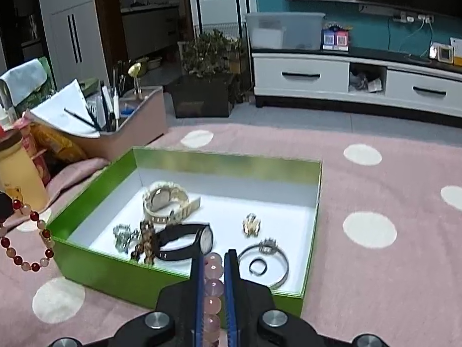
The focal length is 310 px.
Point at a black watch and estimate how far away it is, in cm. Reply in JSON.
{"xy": [205, 239], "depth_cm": 33.7}
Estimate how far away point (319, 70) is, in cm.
168.9
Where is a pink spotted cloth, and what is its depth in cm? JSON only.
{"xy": [453, 286], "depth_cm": 24.9}
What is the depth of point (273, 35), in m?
1.70
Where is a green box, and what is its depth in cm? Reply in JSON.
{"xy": [282, 189], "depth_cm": 39.6}
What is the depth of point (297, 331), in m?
0.07
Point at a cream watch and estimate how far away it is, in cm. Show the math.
Pixel: (166, 193)
Opposite edges: (143, 203), (200, 203)
Size in the image = 200 - 143 = 57 px
True size ≈ 7.6 cm
Depth = focal length × true size / size in the image = 310 × 7.6 / 57 = 41.3 cm
